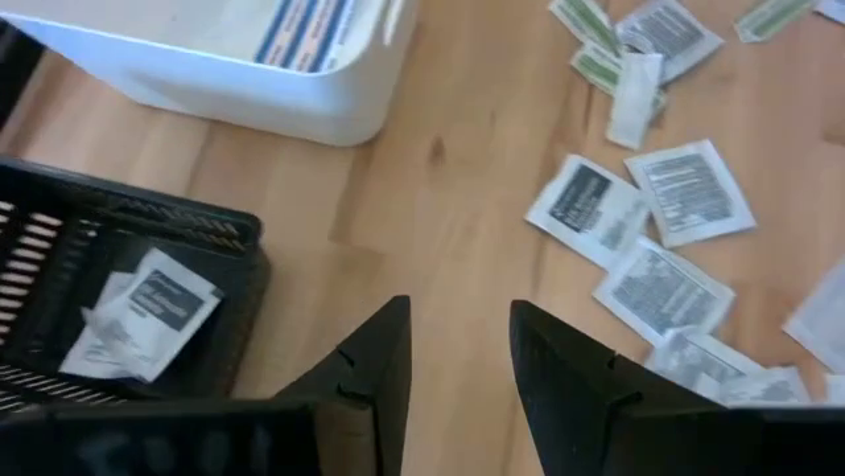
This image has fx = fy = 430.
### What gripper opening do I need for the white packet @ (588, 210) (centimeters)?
approximately 6 centimeters

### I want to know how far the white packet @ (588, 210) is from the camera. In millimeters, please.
approximately 238 millimeters

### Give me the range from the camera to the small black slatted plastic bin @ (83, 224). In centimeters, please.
approximately 25 centimeters

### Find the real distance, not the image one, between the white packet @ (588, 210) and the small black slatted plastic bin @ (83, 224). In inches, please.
approximately 11 inches

